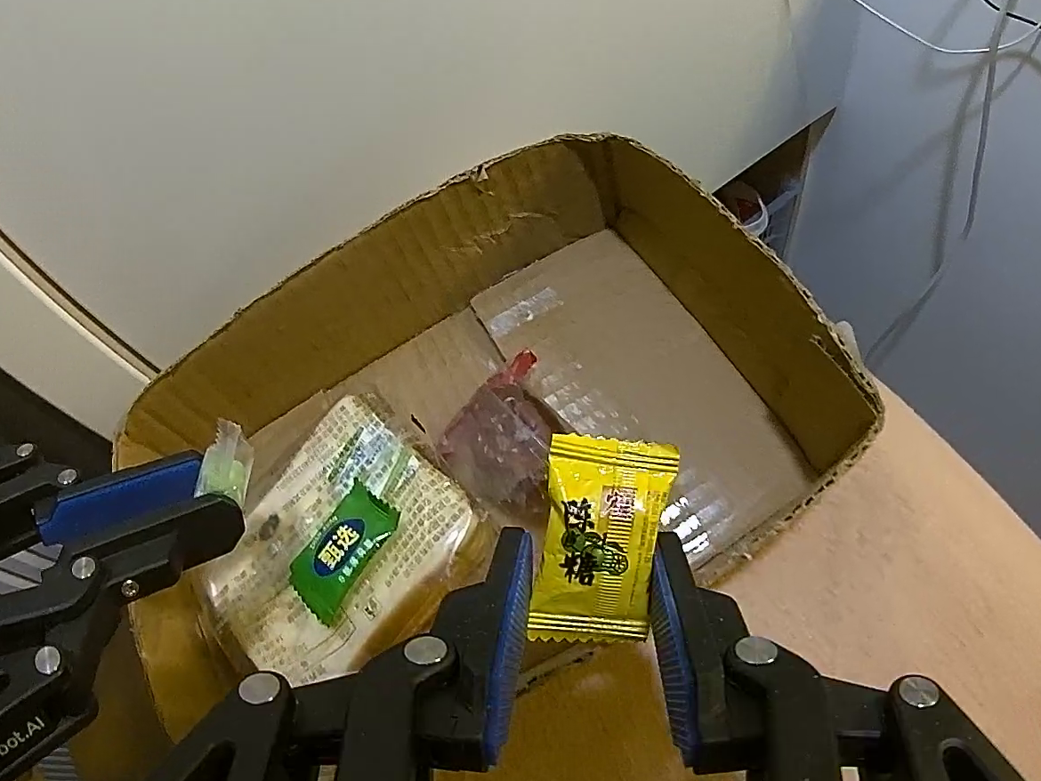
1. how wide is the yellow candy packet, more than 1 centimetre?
Yes.
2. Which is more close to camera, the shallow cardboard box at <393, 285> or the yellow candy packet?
The yellow candy packet.
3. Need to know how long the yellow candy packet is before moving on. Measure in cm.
4.4 centimetres.
